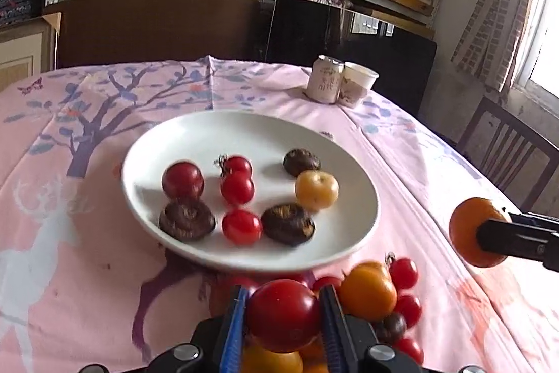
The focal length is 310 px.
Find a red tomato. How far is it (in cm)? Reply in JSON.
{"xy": [282, 313], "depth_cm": 10.6}
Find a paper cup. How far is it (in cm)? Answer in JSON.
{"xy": [358, 78], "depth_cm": 56.2}
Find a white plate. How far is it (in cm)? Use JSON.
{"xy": [198, 137], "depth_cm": 35.3}
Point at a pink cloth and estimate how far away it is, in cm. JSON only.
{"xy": [58, 267], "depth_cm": 19.9}
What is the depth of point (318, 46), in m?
1.186
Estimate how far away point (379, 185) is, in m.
0.394
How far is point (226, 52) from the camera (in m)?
1.146
